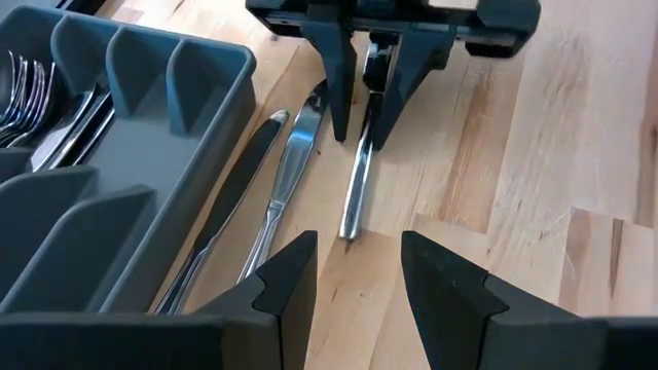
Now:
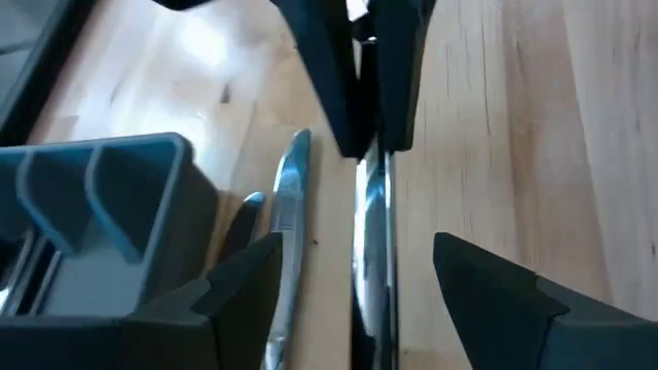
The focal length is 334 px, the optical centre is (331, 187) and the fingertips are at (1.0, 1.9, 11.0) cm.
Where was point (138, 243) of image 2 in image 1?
[187, 121]
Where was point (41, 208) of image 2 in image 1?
[116, 71]
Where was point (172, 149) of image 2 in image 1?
[243, 59]
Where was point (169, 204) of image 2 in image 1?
[229, 100]
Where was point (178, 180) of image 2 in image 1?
[240, 84]
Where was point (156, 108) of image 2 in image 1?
[216, 27]
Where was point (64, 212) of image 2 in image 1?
[130, 81]
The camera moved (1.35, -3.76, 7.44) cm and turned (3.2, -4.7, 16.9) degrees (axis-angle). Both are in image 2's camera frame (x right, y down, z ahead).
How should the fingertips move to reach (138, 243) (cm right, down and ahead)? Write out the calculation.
In image 1: (187, 121)
Lens distortion: small
With the camera's turn undone = (187, 121) rotated by (-3.2, 4.7, -16.9) degrees = (209, 181)
Parallax in x = 209 − 138 = 71 px
Pixels from centre = 209 − 331 = -122 px
Depth = (focal length × move right − pixels from centre × move ahead) ÷ parallax = (334 × 1.35 − (-122) × 7.44) ÷ 71 = (450.9 − (-907.68)) ÷ 71 = 1358.58 ÷ 71 = 19.1 cm
Right of the camera = (x − centre x) × depth ÷ focal length = (138 − 331) × 19.1 ÷ 334 = -11.0 cm
Down from the camera = (y − centre y) × depth ÷ focal length = (243 − 187) × 19.1 ÷ 334 = 3.2 cm
Offset = (right, down, depth) − fingertips = (-11.0, 3.2, 19.1) − (1.0, 1.9, 11.0) = (-12.0, 1.3, 8.1) cm
Between the fingers? no
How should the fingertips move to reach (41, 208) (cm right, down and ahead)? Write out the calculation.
In image 1: (116, 71)
Lens distortion: small
With the camera's turn undone = (116, 71) rotated by (-3.2, 4.7, -16.9) degrees = (135, 155)
Parallax in x = 135 − 41 = 94 px
Pixels from centre = 135 − 331 = -196 px
Depth = (focal length × move right − pixels from centre × move ahead) ÷ parallax = (334 × 1.35 − (-196) × 7.44) ÷ 94 = (450.9 − (-1458.24)) ÷ 94 = 1909.14 ÷ 94 = 20.3 cm
Right of the camera ≈ -17.9 cm
Down from the camera ≈ 1.3 cm
Offset = (right, down, depth) − fingertips = (-17.9, 1.3, 20.3) − (1.0, 1.9, 11.0) = (-18.9, -0.6, 9.3) cm
Between the fingers? no
